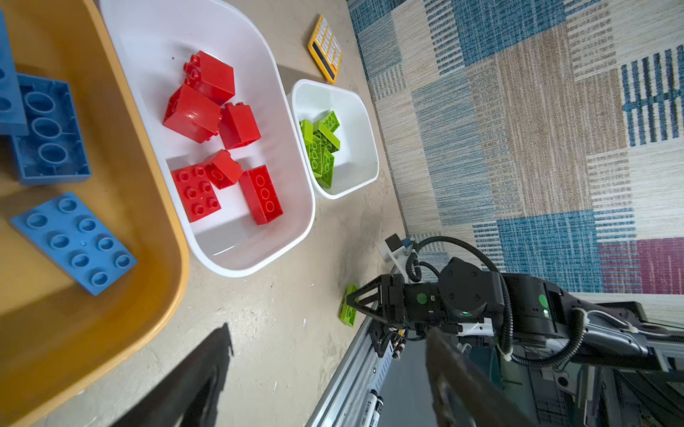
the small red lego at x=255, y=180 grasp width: 3.6 centimeters
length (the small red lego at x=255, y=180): 6.4 centimeters
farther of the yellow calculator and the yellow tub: the yellow calculator
